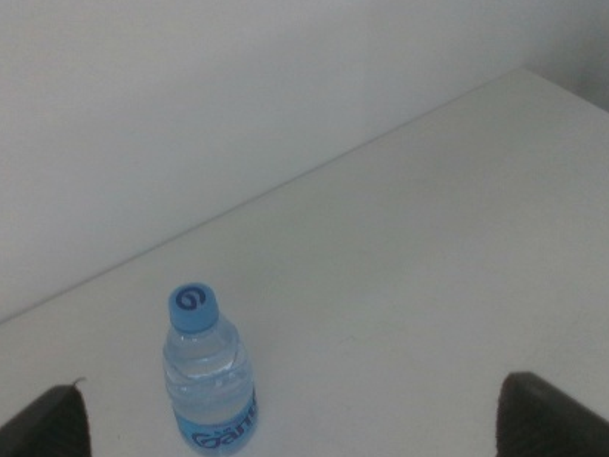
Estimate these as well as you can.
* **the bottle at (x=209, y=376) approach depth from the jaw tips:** 29.0cm
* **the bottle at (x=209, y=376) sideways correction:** left by 4.5cm
